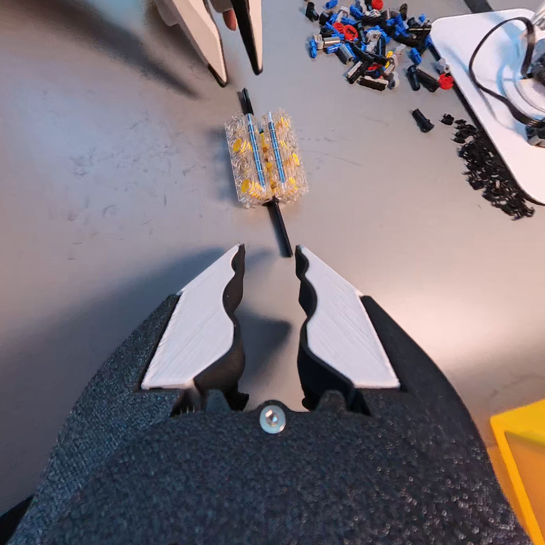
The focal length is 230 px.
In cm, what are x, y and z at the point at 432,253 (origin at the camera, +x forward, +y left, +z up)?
(18.5, -12.9, 1.5)

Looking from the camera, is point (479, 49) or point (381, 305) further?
point (479, 49)

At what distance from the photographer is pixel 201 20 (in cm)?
14.3

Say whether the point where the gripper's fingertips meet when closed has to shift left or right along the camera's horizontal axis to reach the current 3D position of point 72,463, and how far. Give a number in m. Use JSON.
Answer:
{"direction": "left", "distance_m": 0.042}

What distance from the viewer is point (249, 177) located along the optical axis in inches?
6.18

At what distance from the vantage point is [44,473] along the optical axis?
123mm

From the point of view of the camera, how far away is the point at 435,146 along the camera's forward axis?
0.692ft

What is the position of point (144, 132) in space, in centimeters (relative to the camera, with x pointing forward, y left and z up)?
(18.0, 10.0, 11.0)

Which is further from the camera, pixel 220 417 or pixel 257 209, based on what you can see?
pixel 257 209

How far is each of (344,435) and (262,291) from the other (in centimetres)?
11.8

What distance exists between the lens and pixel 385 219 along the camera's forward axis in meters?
0.188

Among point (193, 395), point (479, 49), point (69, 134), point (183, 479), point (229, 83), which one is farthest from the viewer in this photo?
point (479, 49)

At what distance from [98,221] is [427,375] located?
0.202m

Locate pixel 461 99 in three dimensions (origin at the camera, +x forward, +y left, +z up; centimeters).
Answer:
(22.8, -18.9, 17.3)

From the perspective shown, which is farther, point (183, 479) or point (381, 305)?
point (381, 305)

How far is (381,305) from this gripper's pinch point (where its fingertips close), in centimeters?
9.2

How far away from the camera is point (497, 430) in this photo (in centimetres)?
14.9

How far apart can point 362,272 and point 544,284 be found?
15.9cm

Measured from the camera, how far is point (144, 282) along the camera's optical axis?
15.5cm

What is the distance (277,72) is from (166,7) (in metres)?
0.093

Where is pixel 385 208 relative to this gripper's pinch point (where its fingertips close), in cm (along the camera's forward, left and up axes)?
(3.8, -9.4, 3.9)

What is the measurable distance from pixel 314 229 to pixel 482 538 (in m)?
0.161

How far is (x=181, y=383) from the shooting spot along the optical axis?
0.206 feet

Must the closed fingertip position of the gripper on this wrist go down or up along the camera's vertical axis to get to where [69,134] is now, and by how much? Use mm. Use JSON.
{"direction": "up", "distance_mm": 89}

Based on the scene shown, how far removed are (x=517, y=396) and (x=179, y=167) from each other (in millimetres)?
303

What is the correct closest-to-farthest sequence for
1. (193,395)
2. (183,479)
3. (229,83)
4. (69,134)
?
(183,479), (193,395), (69,134), (229,83)

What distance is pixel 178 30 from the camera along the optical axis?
206mm
